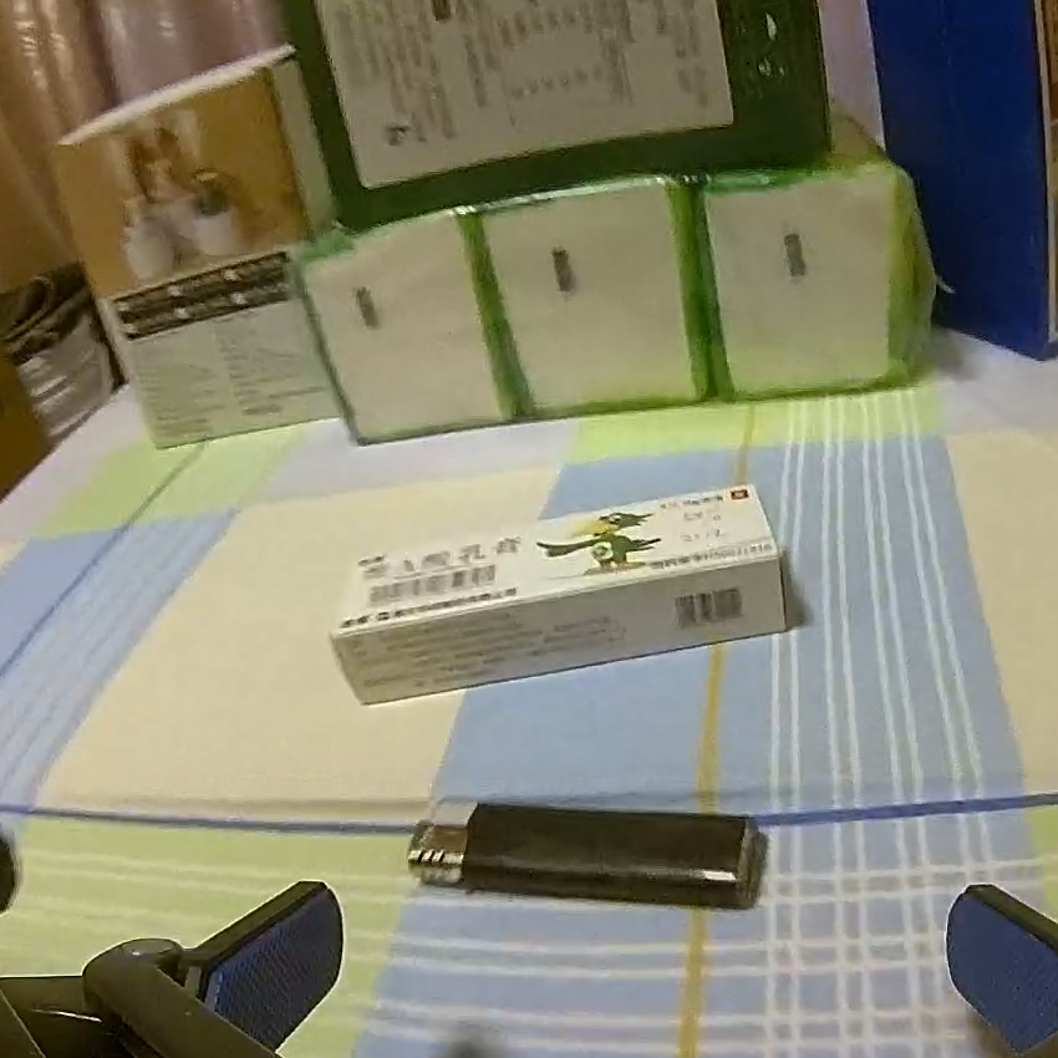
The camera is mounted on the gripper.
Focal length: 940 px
Of the two sideways gaps around the blue carton at column 1057, row 81, is the gap to the left border the larger one?
yes
With fake shallow focus locked on the nearest part of the scene, which of the black lighter at column 585, row 853 or the green-wrapped tissue pack at column 610, row 308 would look softer?
the green-wrapped tissue pack
